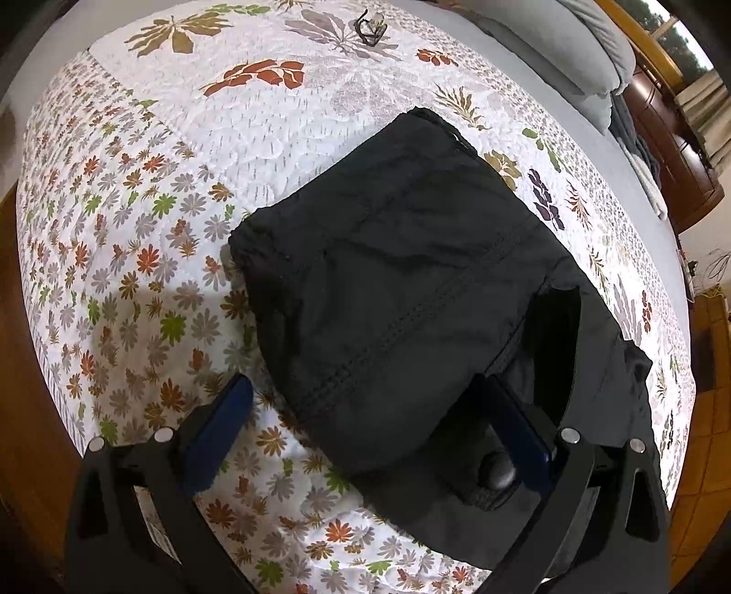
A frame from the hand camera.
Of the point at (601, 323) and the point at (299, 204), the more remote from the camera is the point at (601, 323).
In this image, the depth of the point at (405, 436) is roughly 3.6 inches.
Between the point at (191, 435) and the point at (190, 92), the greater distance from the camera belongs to the point at (190, 92).
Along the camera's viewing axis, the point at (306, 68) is 6.7 inches out.
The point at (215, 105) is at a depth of 5.3 inches.
